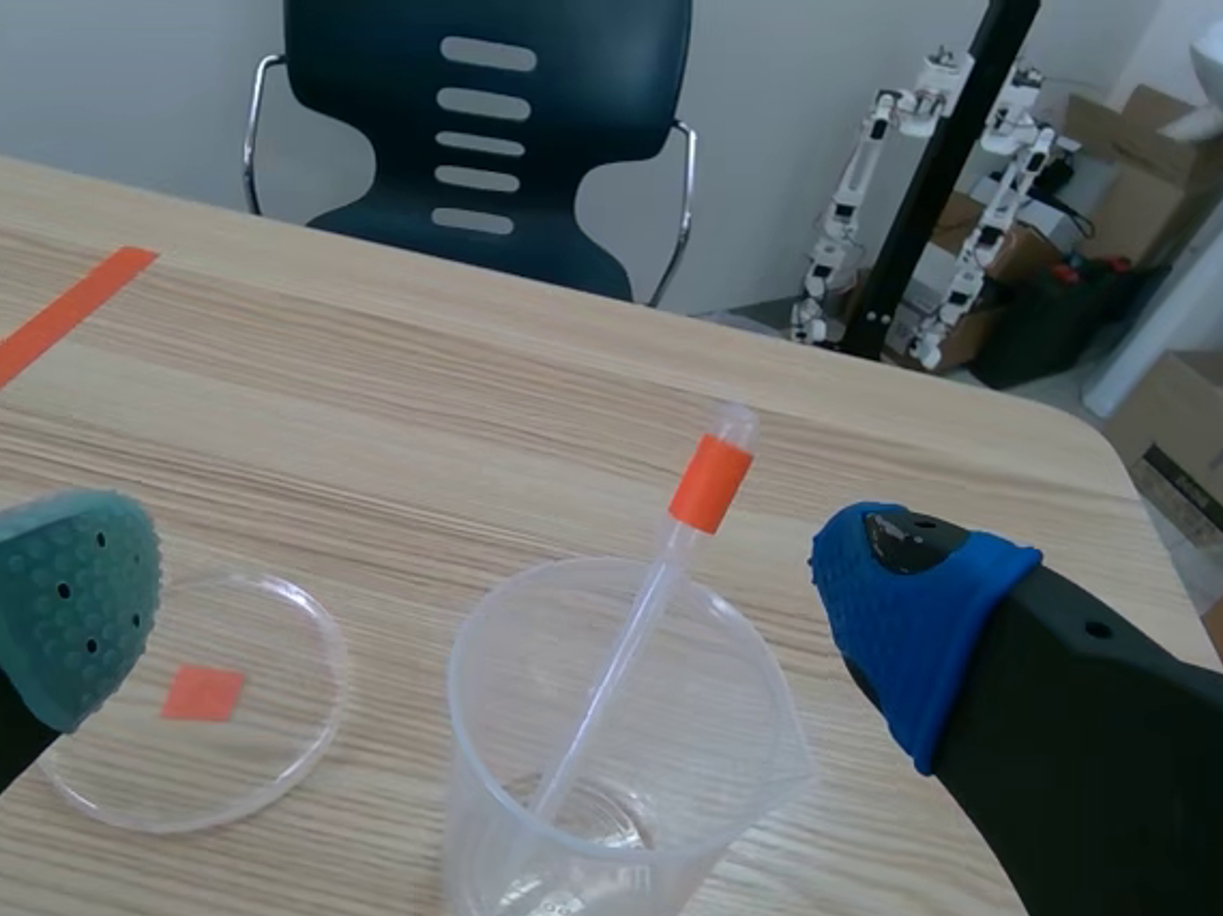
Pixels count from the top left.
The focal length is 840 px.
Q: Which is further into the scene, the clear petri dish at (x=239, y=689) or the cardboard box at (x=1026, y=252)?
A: The cardboard box
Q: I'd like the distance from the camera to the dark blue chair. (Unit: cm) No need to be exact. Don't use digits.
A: One hundred two centimetres
